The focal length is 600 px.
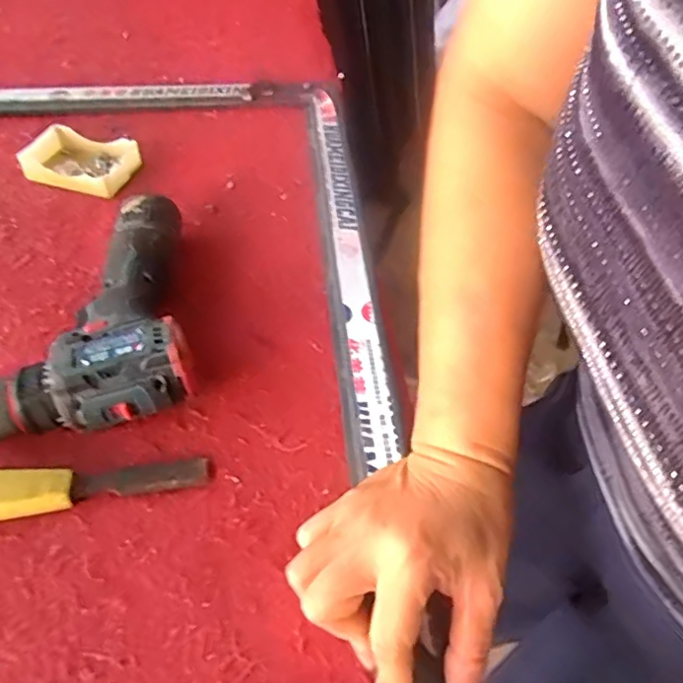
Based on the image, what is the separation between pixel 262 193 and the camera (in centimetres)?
57.6

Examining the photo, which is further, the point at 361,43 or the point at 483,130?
the point at 361,43

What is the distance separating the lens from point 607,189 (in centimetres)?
18.3

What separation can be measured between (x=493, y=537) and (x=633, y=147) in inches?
8.18

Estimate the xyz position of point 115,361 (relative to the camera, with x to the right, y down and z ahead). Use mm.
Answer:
(-142, 12, 370)

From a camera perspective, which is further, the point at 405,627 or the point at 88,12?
the point at 88,12

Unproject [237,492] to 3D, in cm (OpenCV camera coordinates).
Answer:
(-6.6, 9.5, 37.7)

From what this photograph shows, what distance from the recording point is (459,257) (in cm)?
33.2

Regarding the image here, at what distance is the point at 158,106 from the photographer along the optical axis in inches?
26.03

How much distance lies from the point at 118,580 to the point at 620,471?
279mm

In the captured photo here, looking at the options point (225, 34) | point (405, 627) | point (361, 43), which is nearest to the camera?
point (405, 627)

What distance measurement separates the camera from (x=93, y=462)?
385 mm

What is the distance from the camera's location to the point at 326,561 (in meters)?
0.31

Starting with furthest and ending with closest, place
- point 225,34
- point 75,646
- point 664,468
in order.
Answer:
1. point 225,34
2. point 75,646
3. point 664,468

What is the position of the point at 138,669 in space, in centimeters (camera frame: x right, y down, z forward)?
(-10.6, 17.1, 31.4)

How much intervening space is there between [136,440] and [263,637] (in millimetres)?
150

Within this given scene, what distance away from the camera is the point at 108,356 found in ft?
1.22

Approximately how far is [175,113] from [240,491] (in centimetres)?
46.0

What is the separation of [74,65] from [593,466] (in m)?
0.76

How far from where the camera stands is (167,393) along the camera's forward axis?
37.8cm

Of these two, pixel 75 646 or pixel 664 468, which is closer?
pixel 664 468

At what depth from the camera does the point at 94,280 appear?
19.33 inches

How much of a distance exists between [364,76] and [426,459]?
4.468ft
